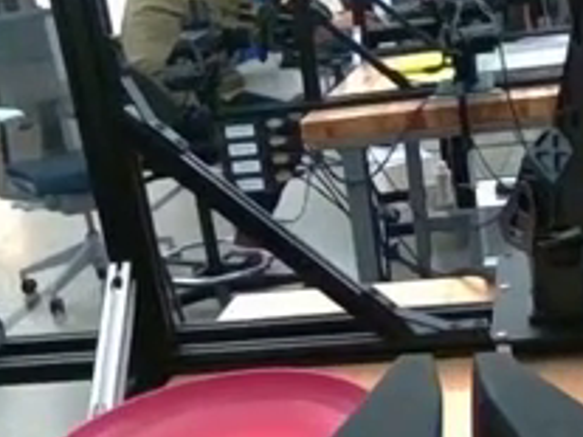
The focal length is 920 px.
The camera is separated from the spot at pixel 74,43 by 28.5 inches.
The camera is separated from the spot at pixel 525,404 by 3.4 inches.
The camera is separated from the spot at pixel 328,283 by 29.7 inches.
